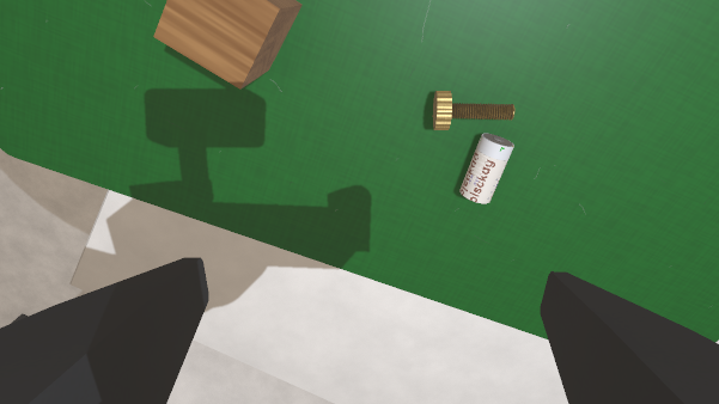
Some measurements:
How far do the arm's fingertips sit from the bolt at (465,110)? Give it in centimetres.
My estimate: 21.9 centimeters.

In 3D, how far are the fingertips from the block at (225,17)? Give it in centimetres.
Estimated at 19.5 centimeters.

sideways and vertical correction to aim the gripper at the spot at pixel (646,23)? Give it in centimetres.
Slide 18.5 centimeters right and 5.5 centimeters up.

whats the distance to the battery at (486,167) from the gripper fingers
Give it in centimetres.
Roughly 22.4 centimeters.

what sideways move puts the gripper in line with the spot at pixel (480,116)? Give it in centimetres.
It's 7.2 centimeters right.

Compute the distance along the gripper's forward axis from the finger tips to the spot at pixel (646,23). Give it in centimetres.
22.8 centimeters along the approach axis.

